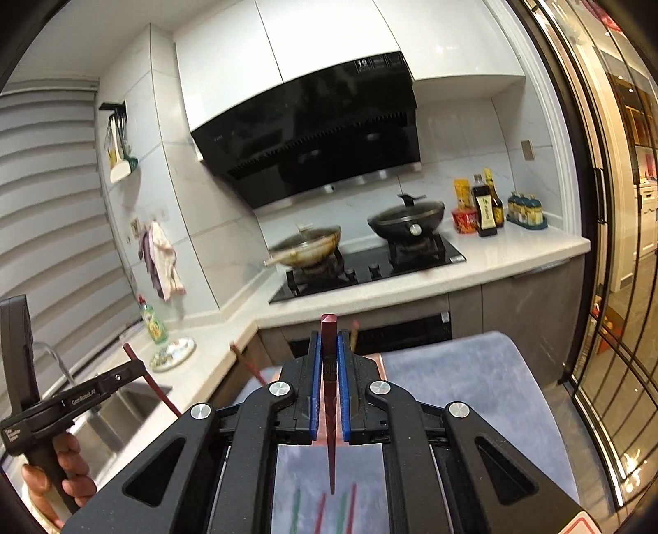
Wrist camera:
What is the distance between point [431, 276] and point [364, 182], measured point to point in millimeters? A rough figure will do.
613

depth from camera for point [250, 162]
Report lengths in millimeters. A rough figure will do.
996

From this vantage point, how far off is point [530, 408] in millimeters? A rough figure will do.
289

